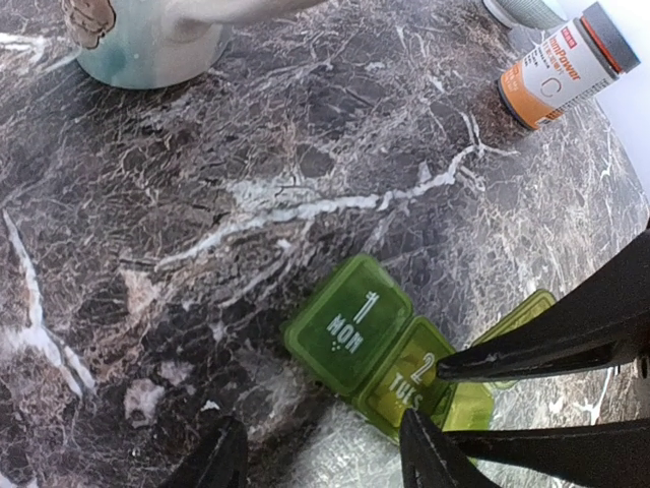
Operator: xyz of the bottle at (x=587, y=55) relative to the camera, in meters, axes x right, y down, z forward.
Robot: 0.174, -0.122, 0.153
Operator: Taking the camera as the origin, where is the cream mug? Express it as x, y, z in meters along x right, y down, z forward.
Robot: -0.060, -0.068, 0.096
